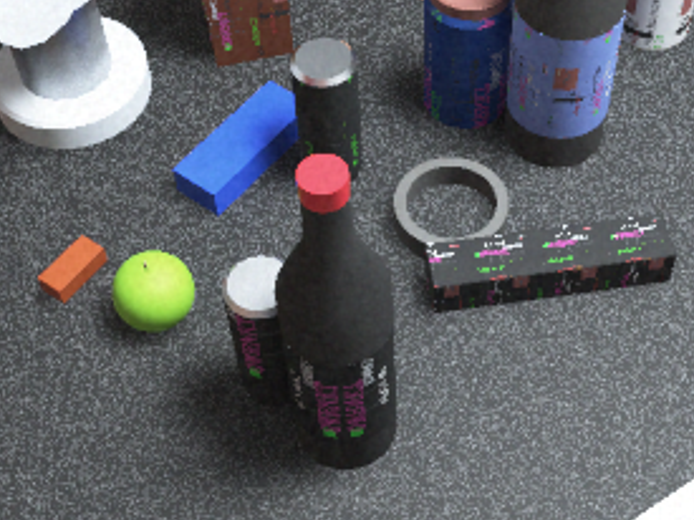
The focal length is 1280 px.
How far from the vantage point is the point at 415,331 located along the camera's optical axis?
101.9cm

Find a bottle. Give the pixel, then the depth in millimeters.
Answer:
(569, 3), 952 millimeters

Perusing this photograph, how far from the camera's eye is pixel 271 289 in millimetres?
887

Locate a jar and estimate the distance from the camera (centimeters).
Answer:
(468,39), 104.2 centimeters

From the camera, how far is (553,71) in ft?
3.32

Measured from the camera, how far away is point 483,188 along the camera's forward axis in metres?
1.09

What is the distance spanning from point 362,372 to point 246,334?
0.10m

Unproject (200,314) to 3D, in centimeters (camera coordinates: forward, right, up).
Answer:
(103.8, -11.7, -4.4)

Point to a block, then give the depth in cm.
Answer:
(238, 150), 109.8 cm

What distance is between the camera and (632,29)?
3.831 feet

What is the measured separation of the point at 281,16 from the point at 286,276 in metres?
0.43

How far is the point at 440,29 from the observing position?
104.6 centimetres

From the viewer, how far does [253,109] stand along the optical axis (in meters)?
1.12

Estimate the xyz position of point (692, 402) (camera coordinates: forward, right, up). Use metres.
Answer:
(0.970, 0.265, -0.109)

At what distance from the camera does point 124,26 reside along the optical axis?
1187mm
